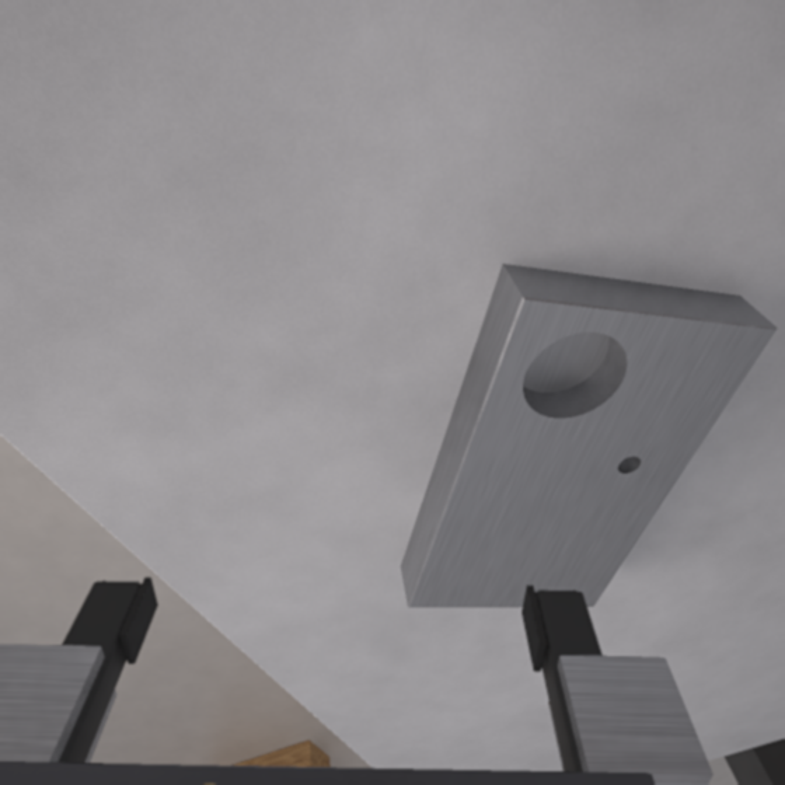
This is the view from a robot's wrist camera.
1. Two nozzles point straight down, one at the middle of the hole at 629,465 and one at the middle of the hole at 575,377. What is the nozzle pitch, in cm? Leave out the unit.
4.7
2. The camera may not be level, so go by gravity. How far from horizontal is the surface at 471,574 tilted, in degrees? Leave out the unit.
0
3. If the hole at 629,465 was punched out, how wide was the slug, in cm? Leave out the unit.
0.8
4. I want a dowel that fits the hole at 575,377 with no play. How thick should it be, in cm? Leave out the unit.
3.1
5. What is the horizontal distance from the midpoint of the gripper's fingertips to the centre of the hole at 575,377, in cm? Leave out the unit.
7.5
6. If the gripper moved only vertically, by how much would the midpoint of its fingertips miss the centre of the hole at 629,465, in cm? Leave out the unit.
10.0
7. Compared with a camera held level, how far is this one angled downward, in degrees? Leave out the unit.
51
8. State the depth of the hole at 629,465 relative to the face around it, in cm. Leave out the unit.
0.6
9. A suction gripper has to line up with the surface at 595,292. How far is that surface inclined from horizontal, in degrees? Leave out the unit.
90
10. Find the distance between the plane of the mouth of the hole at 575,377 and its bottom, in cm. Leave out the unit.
1.3
